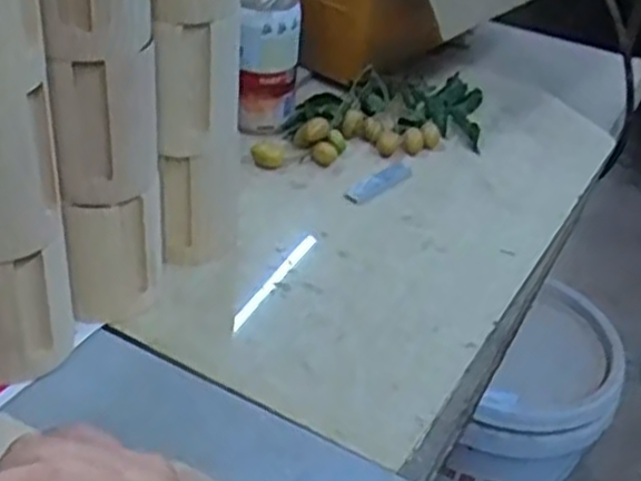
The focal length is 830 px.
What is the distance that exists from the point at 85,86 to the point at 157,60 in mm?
64

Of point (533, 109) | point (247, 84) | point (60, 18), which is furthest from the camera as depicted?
point (533, 109)

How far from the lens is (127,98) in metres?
0.508

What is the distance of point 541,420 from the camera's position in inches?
38.83

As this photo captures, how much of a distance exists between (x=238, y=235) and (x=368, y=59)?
30.3 centimetres

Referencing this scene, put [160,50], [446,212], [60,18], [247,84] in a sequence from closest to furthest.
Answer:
[60,18] → [160,50] → [446,212] → [247,84]

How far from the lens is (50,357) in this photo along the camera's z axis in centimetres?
54.6

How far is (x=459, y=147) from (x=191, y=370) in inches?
15.26

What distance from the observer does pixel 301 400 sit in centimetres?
54.6

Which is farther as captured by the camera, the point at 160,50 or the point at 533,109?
the point at 533,109

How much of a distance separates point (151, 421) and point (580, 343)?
2.456 feet

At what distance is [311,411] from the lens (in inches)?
21.15

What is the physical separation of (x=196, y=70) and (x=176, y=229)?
127 millimetres

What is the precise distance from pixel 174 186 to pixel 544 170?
0.382 m

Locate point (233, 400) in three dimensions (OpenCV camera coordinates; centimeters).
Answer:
(-5.7, 10.4, 54.3)

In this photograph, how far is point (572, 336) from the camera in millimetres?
1116

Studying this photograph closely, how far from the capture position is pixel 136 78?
50.9cm

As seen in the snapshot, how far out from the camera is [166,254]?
0.626m

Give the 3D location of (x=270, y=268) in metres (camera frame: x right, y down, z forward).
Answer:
(-0.039, 0.022, 0.655)

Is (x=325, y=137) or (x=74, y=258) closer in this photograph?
(x=74, y=258)

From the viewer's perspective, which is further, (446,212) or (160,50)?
(446,212)

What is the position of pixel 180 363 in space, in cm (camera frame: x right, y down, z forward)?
(-9.4, 8.3, 56.2)

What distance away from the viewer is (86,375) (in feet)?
1.790
